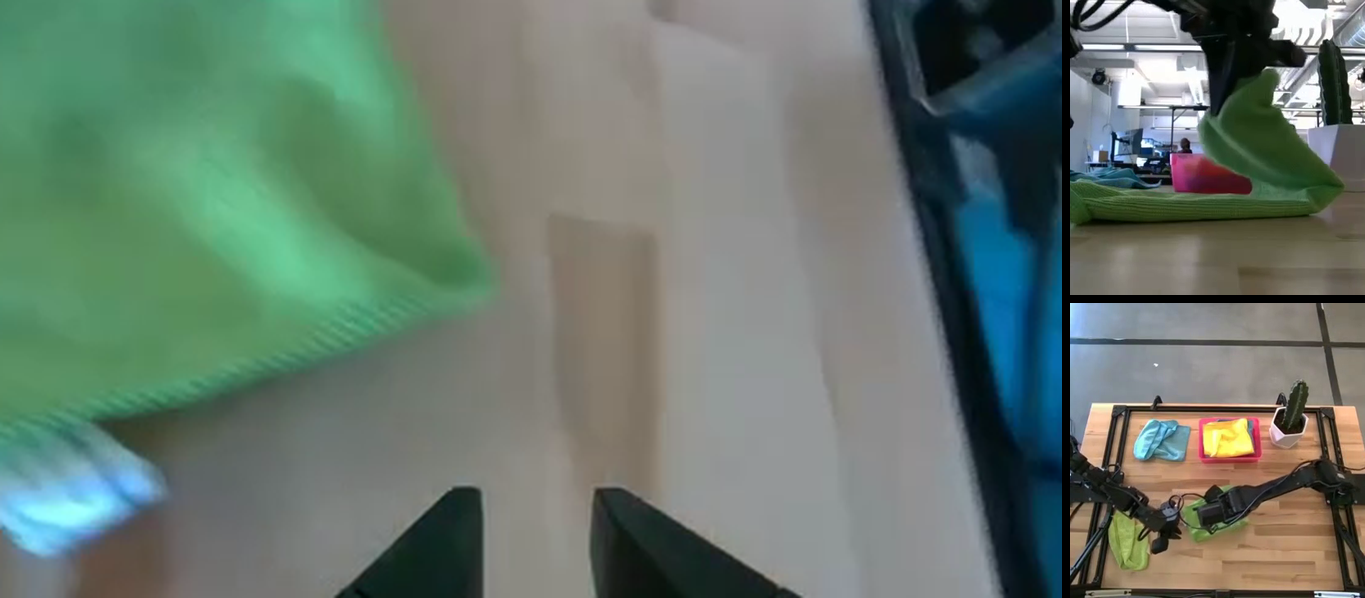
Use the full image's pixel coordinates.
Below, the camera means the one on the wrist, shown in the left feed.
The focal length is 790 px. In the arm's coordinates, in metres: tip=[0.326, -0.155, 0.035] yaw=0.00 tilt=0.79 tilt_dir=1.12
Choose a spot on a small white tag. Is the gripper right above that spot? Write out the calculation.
Small white tag: at (53, 483)
Going straight down, the gripper lands at: (433, 567)
Offset right in the image ≈ -0.066 m
Offset up in the image ≈ 0.010 m
Image right, in the arm's axes = (cos(yaw), sin(yaw)) = (cos(0.00), sin(0.00)) = (1.000, 0.000)
Image up, in the arm's axes = (-sin(yaw), cos(yaw)) = (0.000, 1.000)
Move = offset right * image right + offset up * image up = -0.066 * (1.000, 0.000) + 0.010 * (0.000, 1.000) = (-0.066, 0.010) m
Goal = tip + move = (0.326, -0.155) + (-0.066, 0.010) = (0.260, -0.145) m
Length of the move = sqrt((-0.066)^2 + 0.010^2) = 0.067 m
Lined up (within 0.02 m)? 0.067 >= 0.02, so no
